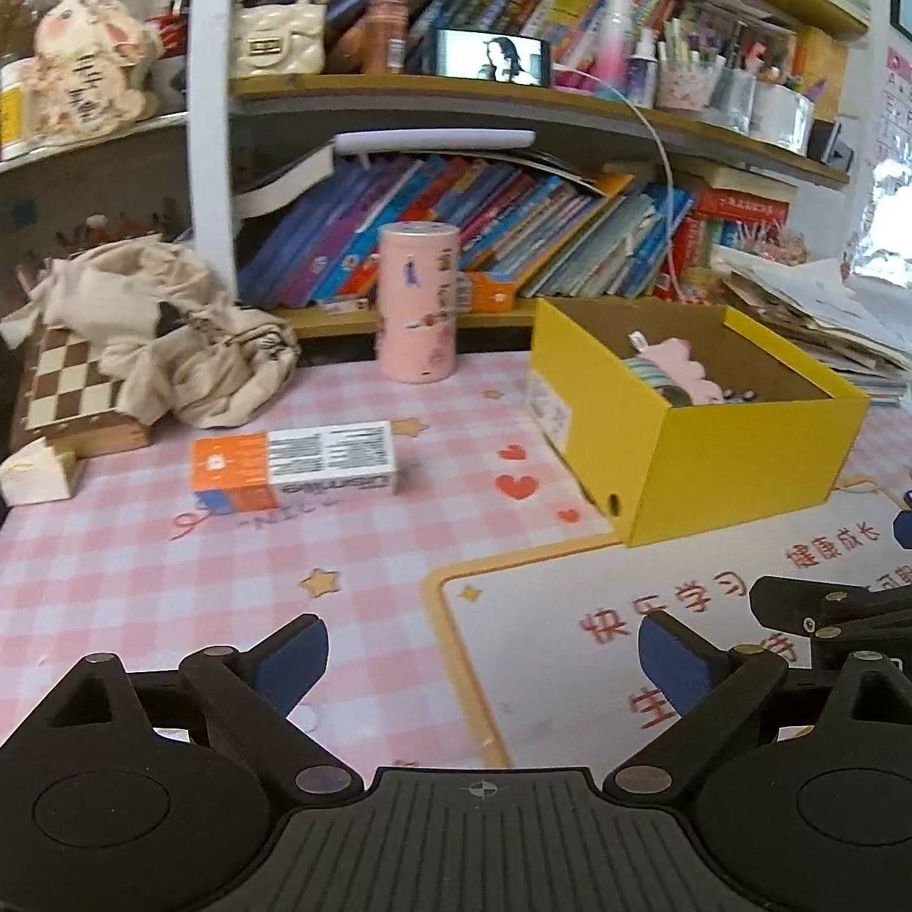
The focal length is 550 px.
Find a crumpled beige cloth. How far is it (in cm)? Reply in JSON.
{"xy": [178, 335], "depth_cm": 44.1}
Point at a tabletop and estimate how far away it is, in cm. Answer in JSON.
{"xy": [119, 569], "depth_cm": 33.1}
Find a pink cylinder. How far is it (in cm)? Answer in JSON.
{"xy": [419, 302], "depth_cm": 52.8}
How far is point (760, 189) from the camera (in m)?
0.727
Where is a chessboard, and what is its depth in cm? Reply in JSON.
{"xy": [68, 393], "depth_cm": 40.5}
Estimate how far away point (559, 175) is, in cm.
64.7
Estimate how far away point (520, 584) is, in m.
0.362
